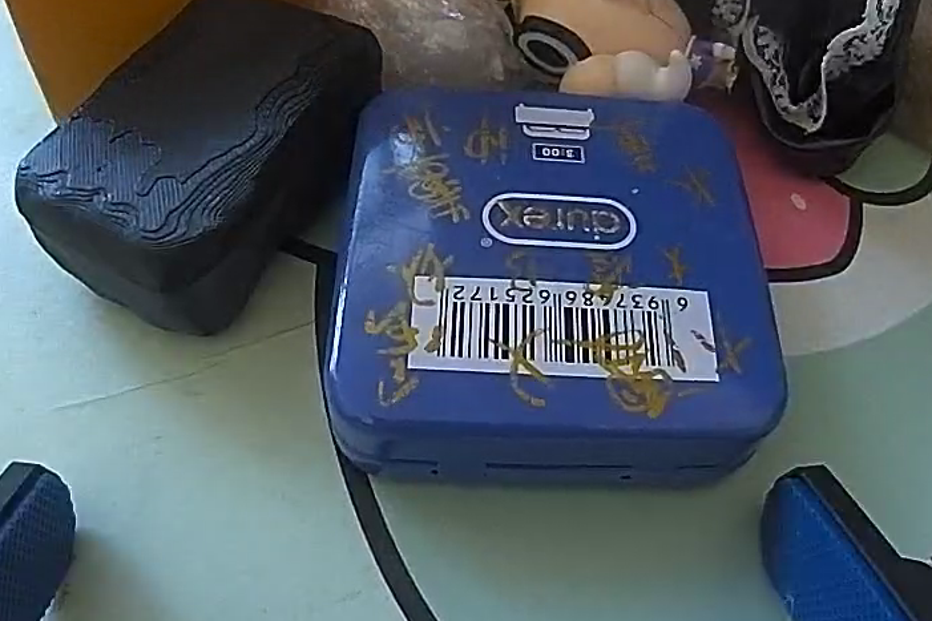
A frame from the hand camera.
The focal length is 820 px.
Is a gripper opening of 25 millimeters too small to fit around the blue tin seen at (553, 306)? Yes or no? Yes
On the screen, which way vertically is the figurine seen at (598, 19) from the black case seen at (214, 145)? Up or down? up
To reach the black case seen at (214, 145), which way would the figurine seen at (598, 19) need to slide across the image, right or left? left
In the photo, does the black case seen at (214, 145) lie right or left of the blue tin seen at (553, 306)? left
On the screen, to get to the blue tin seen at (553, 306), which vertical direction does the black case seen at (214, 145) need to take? down
